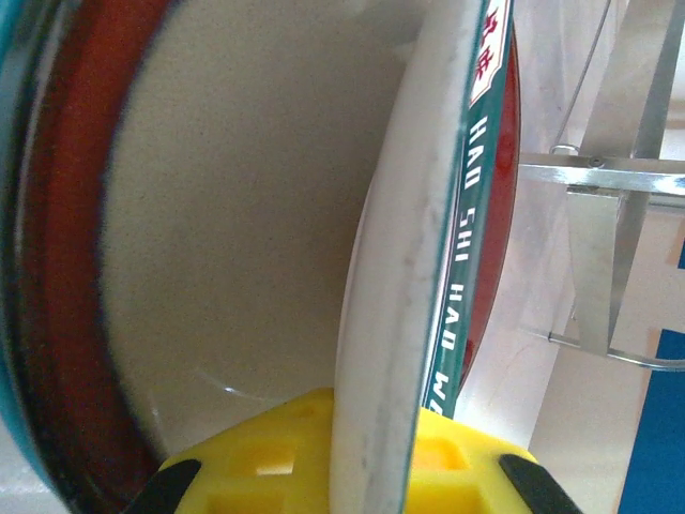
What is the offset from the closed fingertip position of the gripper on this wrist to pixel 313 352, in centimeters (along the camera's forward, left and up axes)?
(6.2, 1.3, -0.1)

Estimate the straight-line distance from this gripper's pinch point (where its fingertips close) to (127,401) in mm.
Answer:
55

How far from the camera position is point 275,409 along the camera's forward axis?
0.081 m

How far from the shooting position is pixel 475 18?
6.6 centimetres

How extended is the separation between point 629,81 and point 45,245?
344 mm

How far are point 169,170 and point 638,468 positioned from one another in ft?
2.556

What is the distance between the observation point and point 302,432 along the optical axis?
0.073 meters

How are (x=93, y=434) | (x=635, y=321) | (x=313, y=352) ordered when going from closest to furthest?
(x=93, y=434), (x=313, y=352), (x=635, y=321)

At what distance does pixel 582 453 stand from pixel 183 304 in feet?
2.454

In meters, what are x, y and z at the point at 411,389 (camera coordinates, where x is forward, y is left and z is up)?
(0.054, -0.009, -0.017)

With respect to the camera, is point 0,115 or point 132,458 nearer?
point 0,115

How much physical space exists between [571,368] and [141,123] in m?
0.790

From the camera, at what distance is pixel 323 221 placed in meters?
0.145

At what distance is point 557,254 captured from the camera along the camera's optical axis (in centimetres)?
48.8

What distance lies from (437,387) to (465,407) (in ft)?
0.573

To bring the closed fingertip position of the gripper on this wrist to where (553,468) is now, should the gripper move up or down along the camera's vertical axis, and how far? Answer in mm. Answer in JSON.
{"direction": "down", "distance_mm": 302}

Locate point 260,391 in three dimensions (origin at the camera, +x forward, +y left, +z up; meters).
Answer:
(0.138, 0.027, -0.044)

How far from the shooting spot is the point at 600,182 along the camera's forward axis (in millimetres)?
258

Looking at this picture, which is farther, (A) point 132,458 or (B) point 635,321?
(B) point 635,321

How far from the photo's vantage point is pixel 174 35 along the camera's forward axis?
0.093 meters

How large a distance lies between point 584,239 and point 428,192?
1.014 feet

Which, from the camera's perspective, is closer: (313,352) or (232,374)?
(232,374)

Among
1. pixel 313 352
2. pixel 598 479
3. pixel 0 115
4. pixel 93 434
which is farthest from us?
pixel 598 479

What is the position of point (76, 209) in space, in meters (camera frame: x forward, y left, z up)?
(0.083, 0.053, 0.009)

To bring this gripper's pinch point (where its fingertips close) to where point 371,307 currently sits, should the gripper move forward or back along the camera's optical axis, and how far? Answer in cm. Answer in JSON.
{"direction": "back", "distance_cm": 3.2}

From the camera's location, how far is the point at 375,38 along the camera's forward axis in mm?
147

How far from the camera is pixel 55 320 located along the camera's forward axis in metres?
0.082
